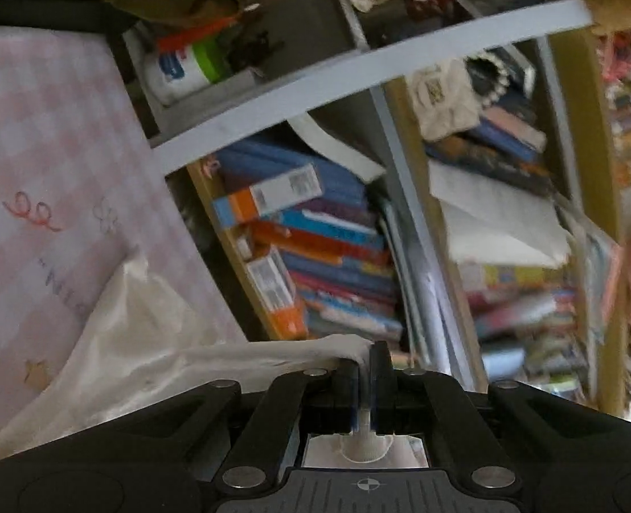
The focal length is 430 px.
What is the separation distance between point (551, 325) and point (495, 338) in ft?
0.414

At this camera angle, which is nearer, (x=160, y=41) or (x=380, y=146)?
(x=160, y=41)

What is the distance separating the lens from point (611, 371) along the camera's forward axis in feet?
2.144

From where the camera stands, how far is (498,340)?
66.7cm

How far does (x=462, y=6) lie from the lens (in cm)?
48.4

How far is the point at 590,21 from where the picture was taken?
415 millimetres

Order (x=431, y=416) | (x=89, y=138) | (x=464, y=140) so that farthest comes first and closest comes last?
(x=464, y=140) → (x=89, y=138) → (x=431, y=416)

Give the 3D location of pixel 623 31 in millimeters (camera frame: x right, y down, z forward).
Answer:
(441, -336, 439)

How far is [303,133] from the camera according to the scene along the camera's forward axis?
55.2 cm

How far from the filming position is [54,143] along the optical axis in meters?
0.329

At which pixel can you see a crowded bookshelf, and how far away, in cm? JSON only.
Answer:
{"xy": [483, 199], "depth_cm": 52.2}

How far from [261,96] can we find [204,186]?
0.146 meters

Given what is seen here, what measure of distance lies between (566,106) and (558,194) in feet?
0.489

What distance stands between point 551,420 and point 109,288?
0.367 m

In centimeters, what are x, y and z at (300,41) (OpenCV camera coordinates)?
(-3.5, -38.2, 69.6)

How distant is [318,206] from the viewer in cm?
63.9

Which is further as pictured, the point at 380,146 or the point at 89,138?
the point at 380,146

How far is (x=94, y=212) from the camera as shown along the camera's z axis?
1.209 feet

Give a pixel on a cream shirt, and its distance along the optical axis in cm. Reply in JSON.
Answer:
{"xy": [142, 341], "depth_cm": 37.0}
